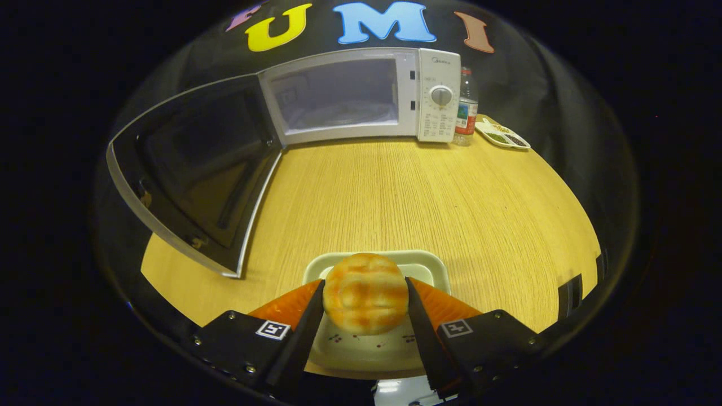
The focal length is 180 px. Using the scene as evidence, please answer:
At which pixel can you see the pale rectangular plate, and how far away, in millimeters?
[420,260], 193 millimeters

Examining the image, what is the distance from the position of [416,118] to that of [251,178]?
13.03 inches

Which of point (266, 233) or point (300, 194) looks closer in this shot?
point (266, 233)

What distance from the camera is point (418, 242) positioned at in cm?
21.8

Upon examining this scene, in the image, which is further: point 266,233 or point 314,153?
point 314,153

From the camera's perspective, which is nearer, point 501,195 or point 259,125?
point 501,195

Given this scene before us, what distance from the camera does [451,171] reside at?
0.987 feet

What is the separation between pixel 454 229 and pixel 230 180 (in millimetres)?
326

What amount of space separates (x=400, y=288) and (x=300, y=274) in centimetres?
14.1

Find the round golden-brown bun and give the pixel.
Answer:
[365,293]

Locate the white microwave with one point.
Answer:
[361, 93]

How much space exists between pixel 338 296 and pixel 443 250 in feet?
0.486

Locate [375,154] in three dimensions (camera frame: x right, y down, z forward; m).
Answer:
(0.018, -0.123, 0.339)

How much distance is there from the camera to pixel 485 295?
0.160m

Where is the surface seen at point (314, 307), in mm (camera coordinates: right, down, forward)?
(-33, 72, 101)

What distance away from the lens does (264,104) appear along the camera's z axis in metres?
0.275

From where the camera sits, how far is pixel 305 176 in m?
0.324

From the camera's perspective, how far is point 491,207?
0.773 feet

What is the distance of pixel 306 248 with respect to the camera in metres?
0.232

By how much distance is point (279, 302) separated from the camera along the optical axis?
9.8 cm
